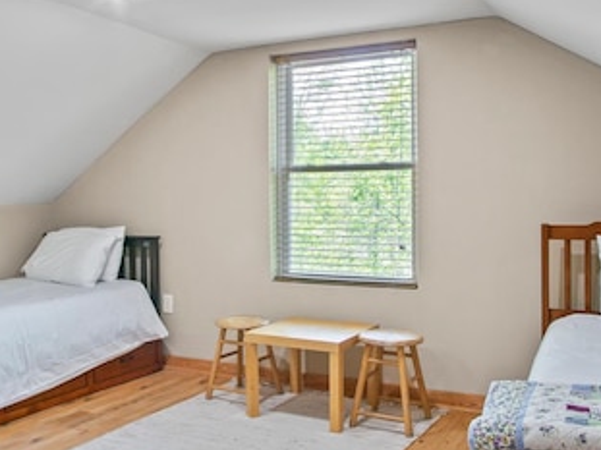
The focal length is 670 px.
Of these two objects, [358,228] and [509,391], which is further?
[358,228]

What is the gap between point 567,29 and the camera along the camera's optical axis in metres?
3.00

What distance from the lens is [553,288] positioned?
11.7 ft

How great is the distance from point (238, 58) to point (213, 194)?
921mm

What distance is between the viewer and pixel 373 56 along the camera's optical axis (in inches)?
159

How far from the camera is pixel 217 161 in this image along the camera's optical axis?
177 inches

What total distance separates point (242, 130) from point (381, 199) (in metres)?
1.05

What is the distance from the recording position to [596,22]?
8.32 ft

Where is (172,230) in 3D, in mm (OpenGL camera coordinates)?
(-902, -41, -4666)

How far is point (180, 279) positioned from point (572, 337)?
2.68 meters

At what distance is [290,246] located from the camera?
14.4 feet

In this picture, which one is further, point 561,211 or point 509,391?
point 561,211

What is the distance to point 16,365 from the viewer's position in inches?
136

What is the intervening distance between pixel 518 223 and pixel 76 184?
3239 millimetres

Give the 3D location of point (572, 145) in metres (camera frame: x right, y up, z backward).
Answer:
(1.43, 0.42, -3.56)

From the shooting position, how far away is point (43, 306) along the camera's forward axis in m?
3.75

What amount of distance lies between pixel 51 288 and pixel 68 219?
0.98 meters

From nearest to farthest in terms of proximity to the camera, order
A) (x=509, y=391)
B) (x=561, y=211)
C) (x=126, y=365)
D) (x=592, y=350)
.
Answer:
(x=509, y=391)
(x=592, y=350)
(x=561, y=211)
(x=126, y=365)

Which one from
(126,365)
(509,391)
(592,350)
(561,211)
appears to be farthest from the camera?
(126,365)

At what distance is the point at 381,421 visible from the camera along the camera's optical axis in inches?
141

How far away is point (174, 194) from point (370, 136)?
57.5 inches

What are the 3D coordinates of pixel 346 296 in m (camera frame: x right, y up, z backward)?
(0.28, -0.44, -4.15)

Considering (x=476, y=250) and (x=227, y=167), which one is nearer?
(x=476, y=250)
